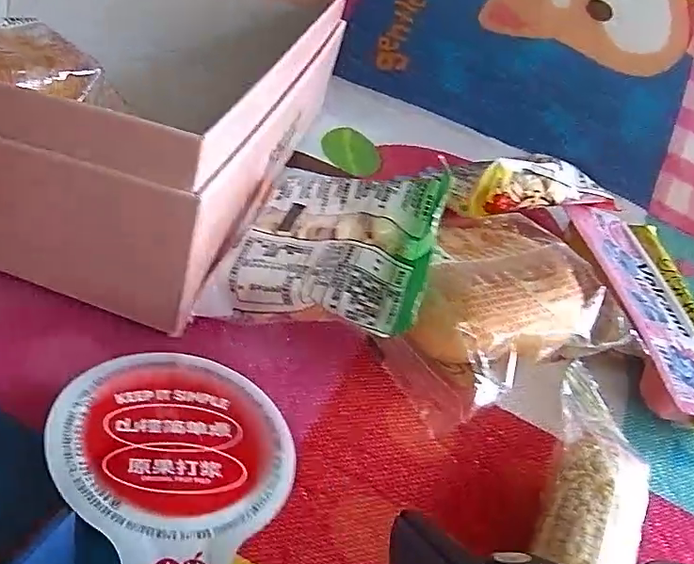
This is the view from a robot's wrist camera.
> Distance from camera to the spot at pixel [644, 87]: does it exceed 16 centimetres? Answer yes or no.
yes
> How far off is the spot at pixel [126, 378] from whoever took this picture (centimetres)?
The spot at pixel [126, 378] sits about 14.8 centimetres away.
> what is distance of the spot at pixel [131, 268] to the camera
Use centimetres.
Approximately 19.5 centimetres.
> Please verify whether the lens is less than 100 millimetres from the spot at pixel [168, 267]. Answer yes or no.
no
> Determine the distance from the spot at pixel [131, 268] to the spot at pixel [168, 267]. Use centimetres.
Somewhere around 1.2 centimetres.
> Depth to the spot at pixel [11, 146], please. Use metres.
Its depth is about 0.176 metres.
